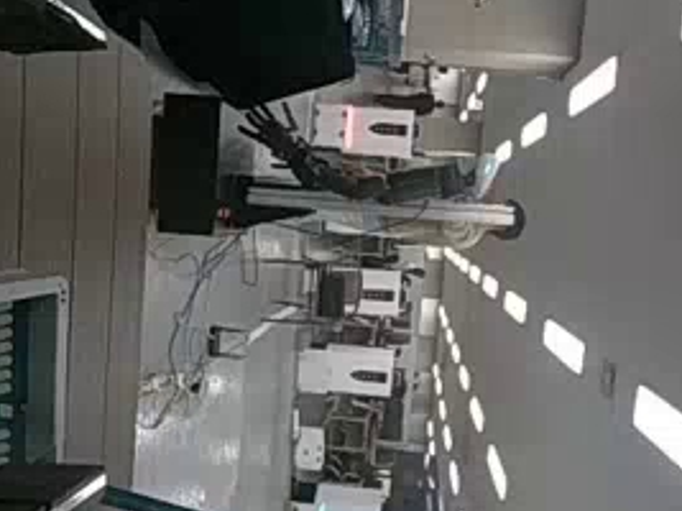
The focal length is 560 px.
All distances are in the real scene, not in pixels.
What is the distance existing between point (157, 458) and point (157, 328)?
2.146 ft

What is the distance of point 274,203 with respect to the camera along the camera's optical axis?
2.453 meters

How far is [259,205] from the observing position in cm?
249.8

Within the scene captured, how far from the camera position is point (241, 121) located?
98.47 inches

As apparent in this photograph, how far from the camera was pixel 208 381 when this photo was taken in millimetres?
3337

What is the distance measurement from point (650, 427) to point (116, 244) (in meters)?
3.383

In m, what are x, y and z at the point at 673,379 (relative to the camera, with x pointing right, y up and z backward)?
(1.856, -0.694, -2.957)

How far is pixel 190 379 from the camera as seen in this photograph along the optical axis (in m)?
3.050

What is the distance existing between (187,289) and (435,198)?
4.785 ft

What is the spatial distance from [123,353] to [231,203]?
1684 millimetres

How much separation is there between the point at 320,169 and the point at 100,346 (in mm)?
1620

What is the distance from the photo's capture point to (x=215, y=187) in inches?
89.23

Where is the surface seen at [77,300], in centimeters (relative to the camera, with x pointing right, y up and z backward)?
(-29.9, -5.1, -64.9)

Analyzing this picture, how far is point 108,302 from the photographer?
71.7 centimetres

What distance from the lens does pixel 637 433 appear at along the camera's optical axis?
10.722 ft

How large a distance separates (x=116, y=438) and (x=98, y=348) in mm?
144

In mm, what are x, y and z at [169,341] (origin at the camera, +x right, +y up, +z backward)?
(-854, -432, -2833)

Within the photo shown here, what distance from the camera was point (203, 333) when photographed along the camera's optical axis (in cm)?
322.4
